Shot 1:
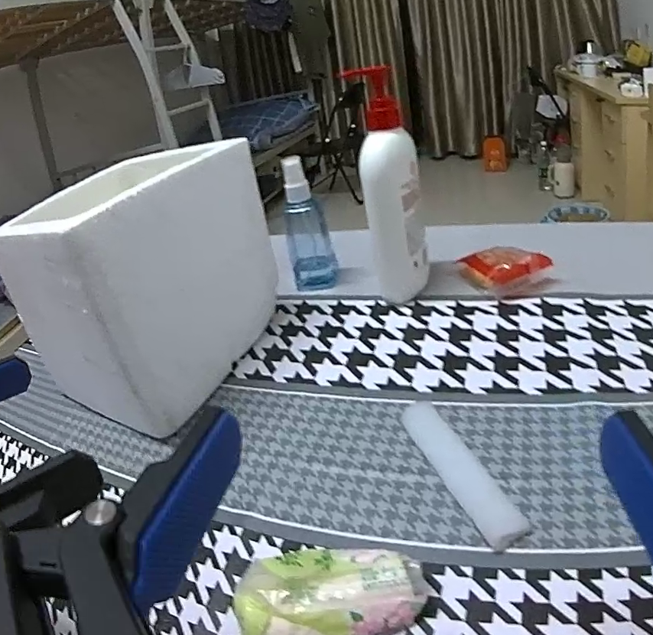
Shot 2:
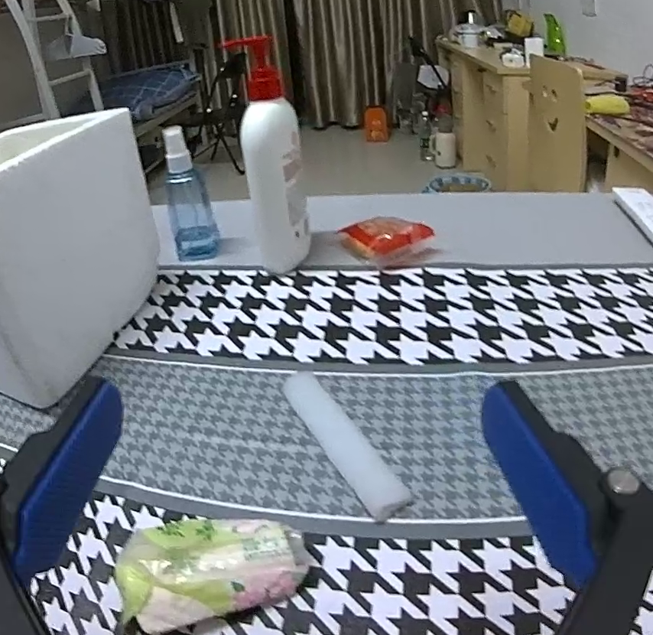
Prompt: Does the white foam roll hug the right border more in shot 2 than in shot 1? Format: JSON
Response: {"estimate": "no"}

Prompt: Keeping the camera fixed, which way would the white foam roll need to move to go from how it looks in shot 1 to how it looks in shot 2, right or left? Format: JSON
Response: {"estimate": "left"}

